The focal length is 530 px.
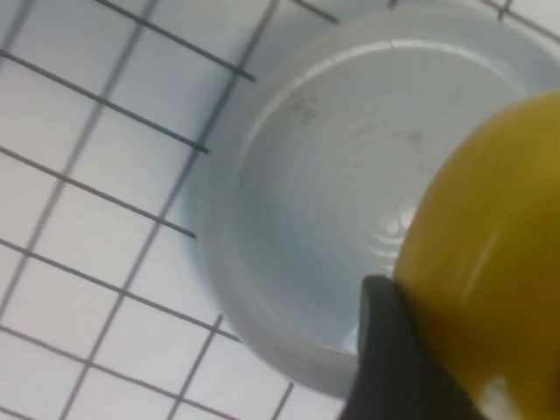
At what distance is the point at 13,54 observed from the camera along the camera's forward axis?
234 mm

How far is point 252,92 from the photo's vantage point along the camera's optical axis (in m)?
0.228

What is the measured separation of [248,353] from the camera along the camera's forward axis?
262 mm

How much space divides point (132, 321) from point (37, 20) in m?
0.142

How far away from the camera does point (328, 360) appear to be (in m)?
0.261

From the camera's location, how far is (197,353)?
259 millimetres

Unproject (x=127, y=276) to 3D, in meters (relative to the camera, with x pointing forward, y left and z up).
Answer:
(0.252, 0.071, -0.026)

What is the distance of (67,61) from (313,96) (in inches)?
4.33

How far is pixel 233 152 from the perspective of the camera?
0.240 m

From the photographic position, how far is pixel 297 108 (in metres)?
0.242

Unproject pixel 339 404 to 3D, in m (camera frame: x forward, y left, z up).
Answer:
(0.270, -0.031, -0.093)

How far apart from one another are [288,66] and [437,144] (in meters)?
0.079

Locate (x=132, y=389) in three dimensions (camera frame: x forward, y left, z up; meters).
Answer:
(0.261, 0.071, -0.082)

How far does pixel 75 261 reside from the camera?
0.249 metres

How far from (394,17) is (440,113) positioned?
49 mm

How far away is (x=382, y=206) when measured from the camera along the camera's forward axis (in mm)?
253

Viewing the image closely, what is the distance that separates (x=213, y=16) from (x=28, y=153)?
10.3cm

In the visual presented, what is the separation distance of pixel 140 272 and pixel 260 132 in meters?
0.087
